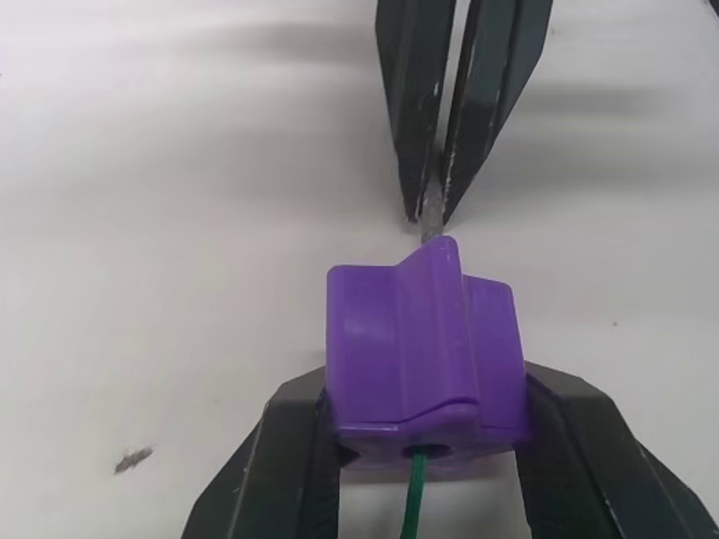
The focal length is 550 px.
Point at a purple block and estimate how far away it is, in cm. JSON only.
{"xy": [424, 345], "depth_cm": 8.1}
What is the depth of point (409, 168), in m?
0.12
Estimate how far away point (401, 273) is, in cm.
9.3
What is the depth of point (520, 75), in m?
0.11
